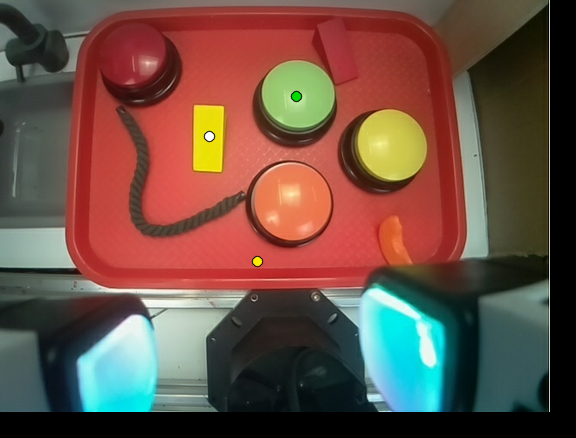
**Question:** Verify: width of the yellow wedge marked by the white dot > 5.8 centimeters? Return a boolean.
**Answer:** false

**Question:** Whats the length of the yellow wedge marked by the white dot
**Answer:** Lengthwise, the yellow wedge marked by the white dot comes in at around 6.6 centimeters.

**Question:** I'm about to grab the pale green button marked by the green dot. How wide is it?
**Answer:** To grasp the pale green button marked by the green dot, the gripper must open about 7.1 centimeters.

